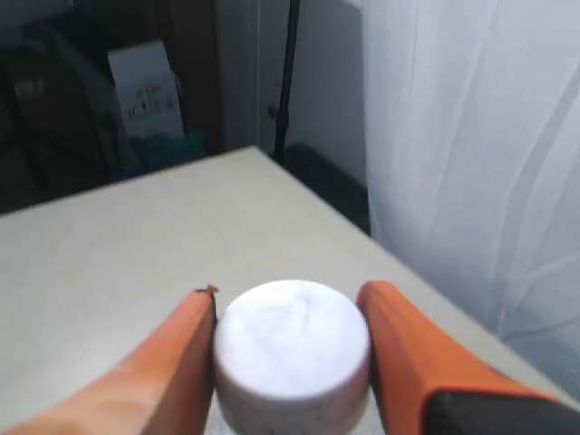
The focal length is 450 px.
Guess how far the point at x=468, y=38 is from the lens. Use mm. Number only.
566
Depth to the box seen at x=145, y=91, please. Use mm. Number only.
1505
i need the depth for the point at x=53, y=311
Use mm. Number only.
587
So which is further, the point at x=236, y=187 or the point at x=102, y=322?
point at x=236, y=187
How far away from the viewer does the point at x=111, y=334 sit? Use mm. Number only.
564
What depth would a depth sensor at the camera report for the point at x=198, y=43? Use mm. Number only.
1721
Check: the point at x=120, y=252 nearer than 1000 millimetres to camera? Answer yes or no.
yes
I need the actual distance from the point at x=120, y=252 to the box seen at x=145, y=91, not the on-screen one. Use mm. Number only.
961
